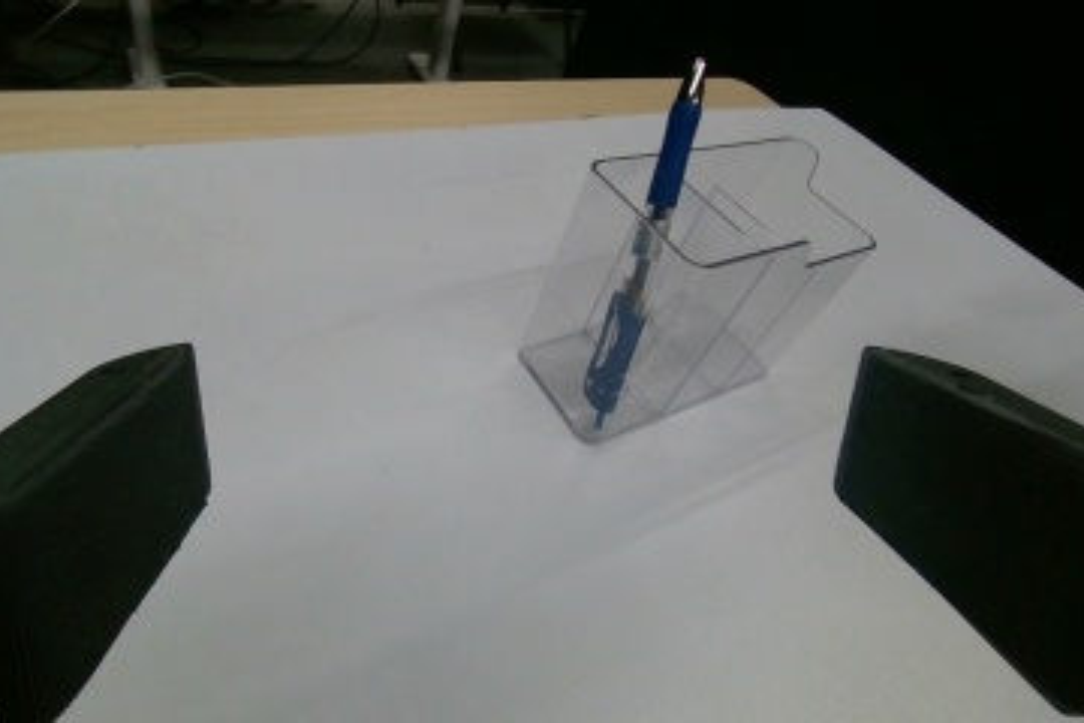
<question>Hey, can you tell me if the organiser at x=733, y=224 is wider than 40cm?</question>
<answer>no</answer>
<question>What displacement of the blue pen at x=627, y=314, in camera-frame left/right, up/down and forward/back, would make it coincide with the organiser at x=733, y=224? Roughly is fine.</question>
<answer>right: 6cm / up: 4cm / forward: 5cm</answer>
